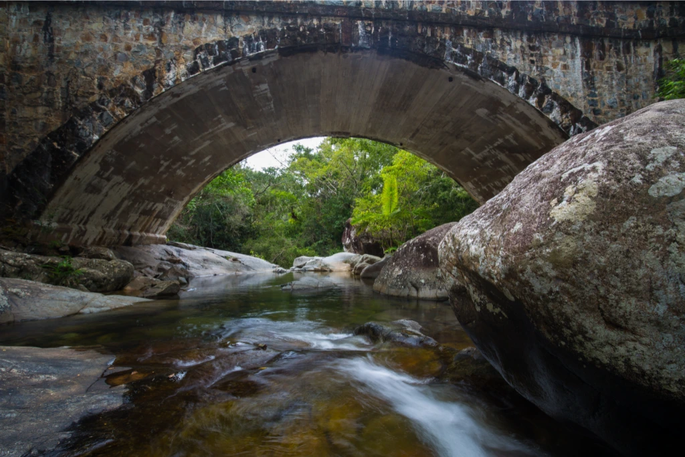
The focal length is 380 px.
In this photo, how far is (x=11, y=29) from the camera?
7.01 meters

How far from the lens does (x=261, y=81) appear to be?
24.9 feet

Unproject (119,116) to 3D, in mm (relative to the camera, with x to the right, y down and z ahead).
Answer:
(-3893, -1961, 6695)

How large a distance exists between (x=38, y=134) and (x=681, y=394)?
901cm

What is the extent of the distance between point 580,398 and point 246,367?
2328 millimetres

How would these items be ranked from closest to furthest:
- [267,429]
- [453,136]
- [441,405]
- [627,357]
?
[627,357], [267,429], [441,405], [453,136]

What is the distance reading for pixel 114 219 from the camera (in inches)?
386

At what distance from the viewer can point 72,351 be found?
3.15 m

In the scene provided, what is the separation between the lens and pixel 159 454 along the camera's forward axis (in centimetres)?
181

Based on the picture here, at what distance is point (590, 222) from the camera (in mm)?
1473

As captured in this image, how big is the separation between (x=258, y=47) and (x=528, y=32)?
5391 mm

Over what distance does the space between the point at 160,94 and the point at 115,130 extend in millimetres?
1033

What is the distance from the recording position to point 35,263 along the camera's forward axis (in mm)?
6754

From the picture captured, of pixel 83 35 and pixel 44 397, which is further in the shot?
pixel 83 35

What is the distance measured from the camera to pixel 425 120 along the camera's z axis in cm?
884

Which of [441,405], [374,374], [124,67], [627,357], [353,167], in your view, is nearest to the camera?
[627,357]

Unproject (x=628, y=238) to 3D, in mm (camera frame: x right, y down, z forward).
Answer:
(1067, 37, 1432)

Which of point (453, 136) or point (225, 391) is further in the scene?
point (453, 136)

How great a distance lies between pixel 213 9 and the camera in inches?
279

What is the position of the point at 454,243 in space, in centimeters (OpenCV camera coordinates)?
(65, 9, 224)

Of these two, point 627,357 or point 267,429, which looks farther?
point 267,429

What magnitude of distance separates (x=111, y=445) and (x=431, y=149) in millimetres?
9600

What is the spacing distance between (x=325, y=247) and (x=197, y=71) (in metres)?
20.7
